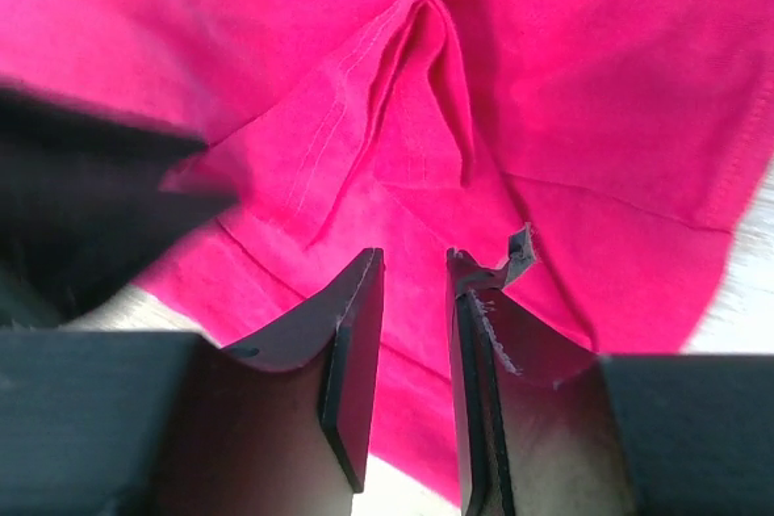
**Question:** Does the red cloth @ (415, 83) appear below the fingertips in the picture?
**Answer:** no

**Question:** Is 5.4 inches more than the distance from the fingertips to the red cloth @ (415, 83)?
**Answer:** yes

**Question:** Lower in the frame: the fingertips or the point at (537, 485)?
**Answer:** the point at (537, 485)

